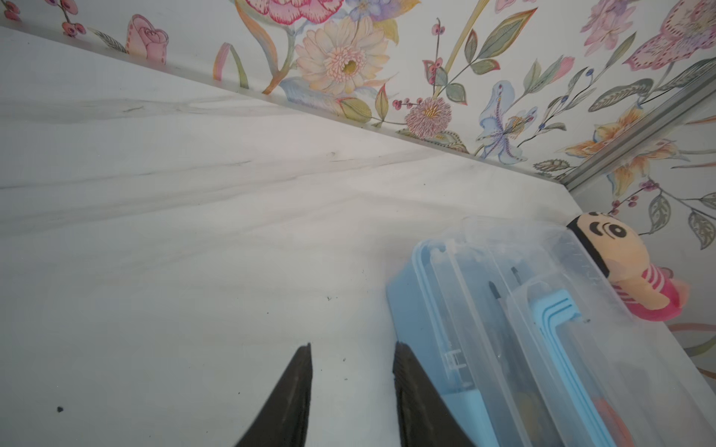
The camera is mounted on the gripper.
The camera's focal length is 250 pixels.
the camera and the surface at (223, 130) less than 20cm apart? Nope
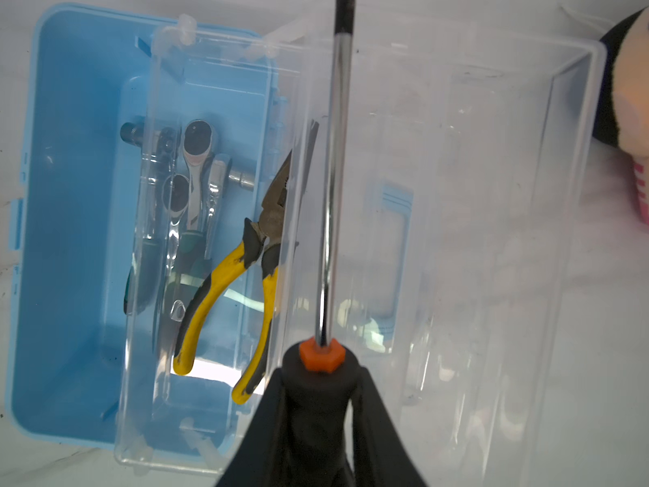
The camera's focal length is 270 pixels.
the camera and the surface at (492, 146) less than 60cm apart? Yep
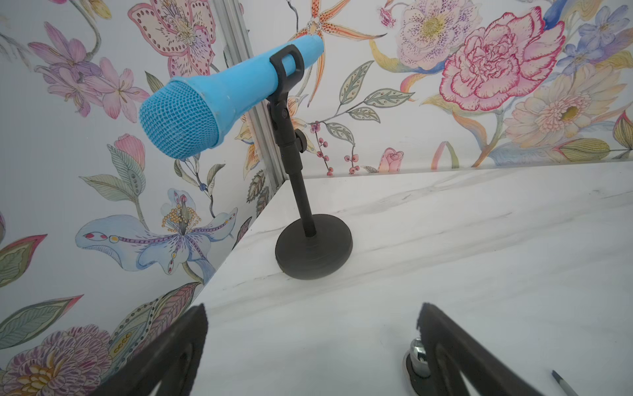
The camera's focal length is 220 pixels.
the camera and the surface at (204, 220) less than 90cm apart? Yep
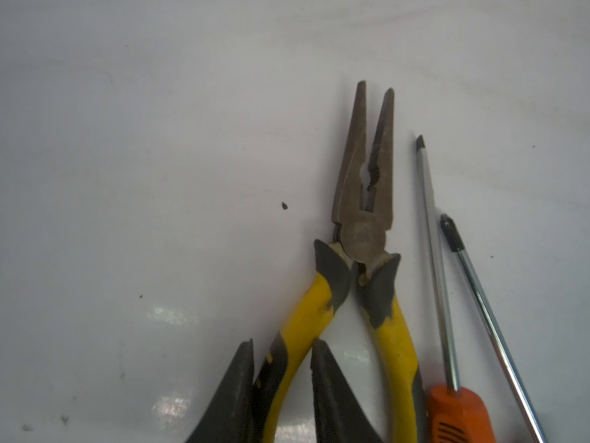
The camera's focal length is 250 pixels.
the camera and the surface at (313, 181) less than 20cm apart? Yep
